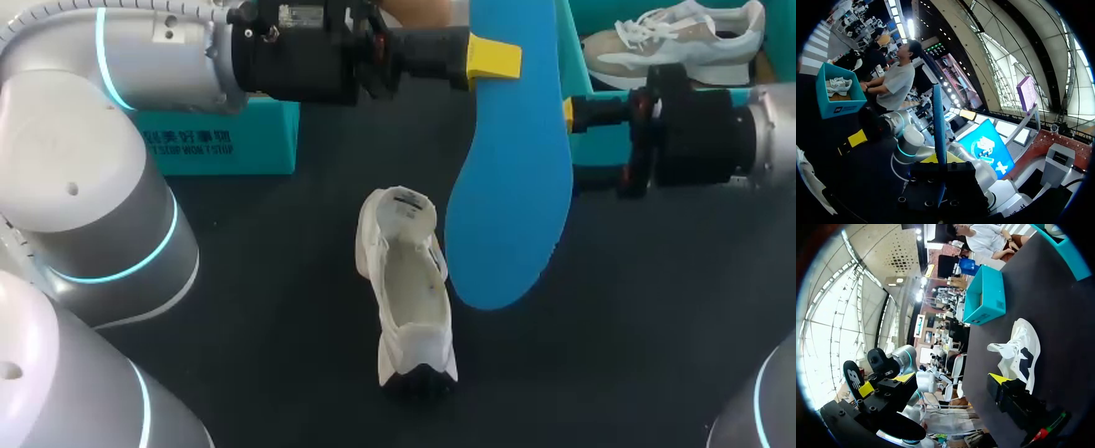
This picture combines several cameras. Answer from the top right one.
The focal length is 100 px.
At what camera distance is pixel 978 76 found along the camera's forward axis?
5656mm

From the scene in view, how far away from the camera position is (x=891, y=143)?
789 mm

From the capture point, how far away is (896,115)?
36.8 centimetres

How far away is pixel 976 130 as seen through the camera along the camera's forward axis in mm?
1313

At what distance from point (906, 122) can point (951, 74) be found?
680.5cm

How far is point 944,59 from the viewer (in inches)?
249.66

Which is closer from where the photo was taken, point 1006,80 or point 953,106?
point 1006,80

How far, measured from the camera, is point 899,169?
0.642m

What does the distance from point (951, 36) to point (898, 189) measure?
23.392 ft

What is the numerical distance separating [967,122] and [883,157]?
5.665m

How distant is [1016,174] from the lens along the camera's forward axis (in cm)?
140.6

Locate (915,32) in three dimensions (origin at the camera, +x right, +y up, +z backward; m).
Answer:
(-2.075, 5.916, -5.074)

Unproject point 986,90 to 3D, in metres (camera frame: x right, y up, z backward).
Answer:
(2.697, 1.527, -5.871)

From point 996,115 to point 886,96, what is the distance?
4.964 meters

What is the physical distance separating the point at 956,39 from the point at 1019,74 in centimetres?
420.1

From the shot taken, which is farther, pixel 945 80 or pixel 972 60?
pixel 945 80

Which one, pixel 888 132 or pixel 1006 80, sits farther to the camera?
pixel 1006 80

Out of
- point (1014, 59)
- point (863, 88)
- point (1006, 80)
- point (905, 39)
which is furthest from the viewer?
point (905, 39)

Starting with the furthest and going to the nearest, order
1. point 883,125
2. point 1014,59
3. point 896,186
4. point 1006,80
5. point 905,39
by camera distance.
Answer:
point 905,39 → point 1006,80 → point 1014,59 → point 896,186 → point 883,125

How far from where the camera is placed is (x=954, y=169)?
71 millimetres

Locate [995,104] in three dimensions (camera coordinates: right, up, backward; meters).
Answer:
(3.495, 0.697, -6.182)

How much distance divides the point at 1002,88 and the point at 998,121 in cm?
275.7

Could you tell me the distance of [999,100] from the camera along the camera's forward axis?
5855 millimetres
